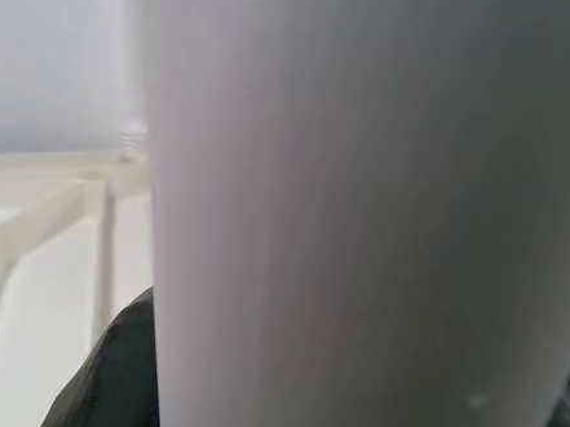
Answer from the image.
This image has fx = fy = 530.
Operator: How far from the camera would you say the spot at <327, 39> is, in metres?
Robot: around 0.044 m
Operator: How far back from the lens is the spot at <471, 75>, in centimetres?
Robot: around 4.4 cm
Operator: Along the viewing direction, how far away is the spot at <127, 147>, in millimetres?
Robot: around 438 mm
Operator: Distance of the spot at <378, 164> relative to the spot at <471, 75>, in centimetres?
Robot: around 1.0 cm
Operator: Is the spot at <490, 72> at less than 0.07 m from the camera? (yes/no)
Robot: yes
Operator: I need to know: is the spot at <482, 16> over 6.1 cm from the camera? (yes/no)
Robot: no
